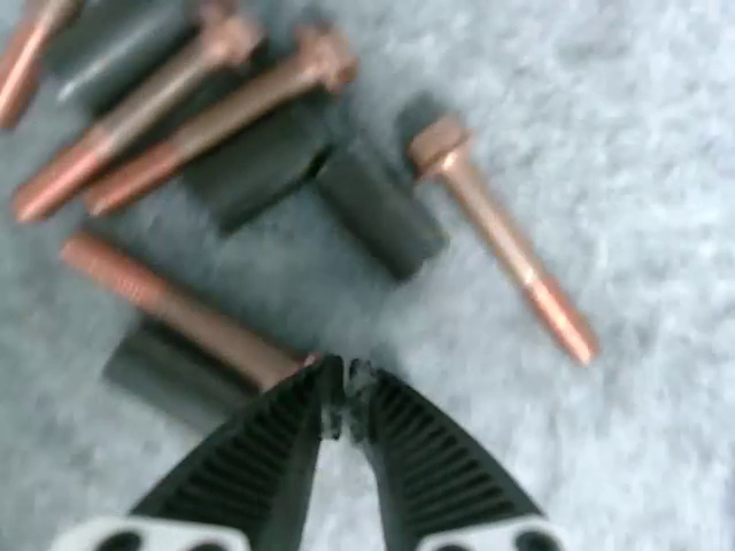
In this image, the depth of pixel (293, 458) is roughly 4 inches.
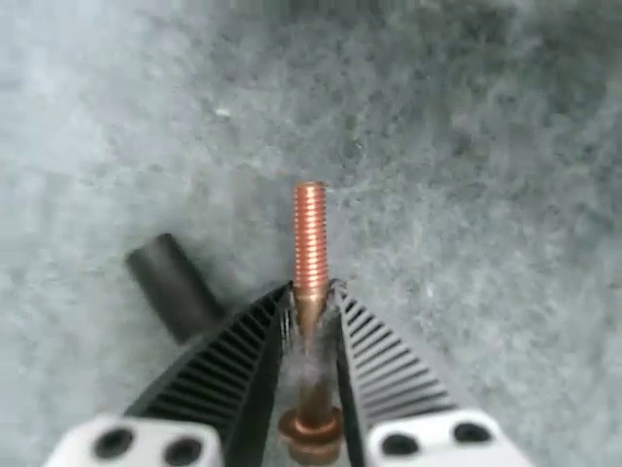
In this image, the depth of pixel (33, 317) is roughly 7 inches.
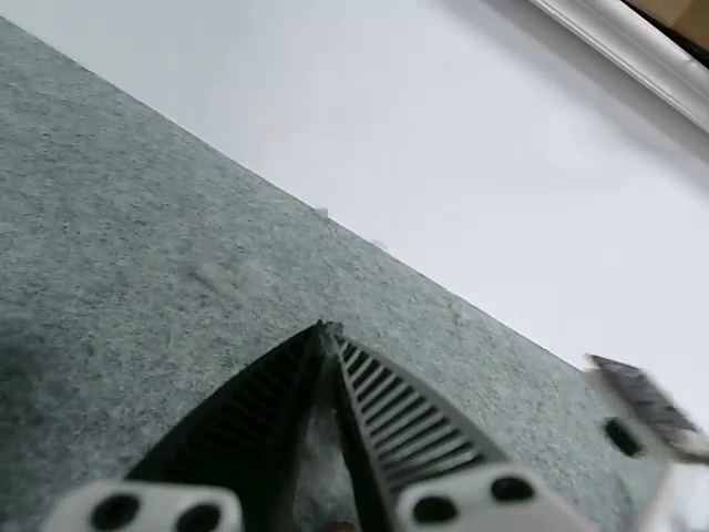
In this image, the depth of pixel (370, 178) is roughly 17 inches.
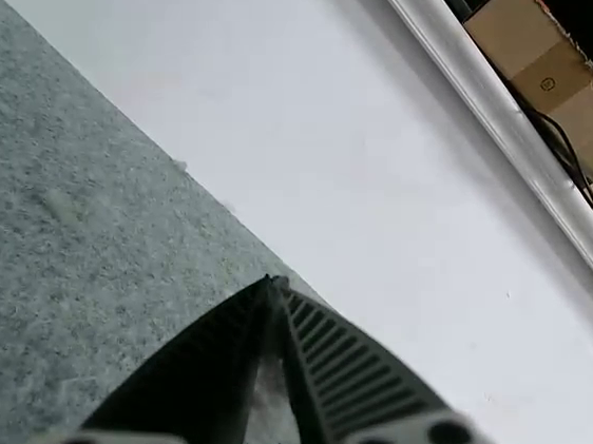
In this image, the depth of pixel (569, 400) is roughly 23 inches.
